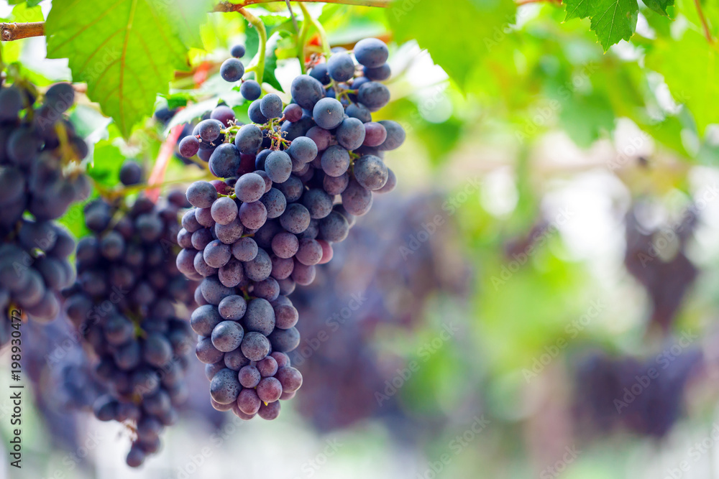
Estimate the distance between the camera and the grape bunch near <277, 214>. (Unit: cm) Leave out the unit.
38.5
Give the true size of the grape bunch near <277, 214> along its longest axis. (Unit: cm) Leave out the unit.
22.0
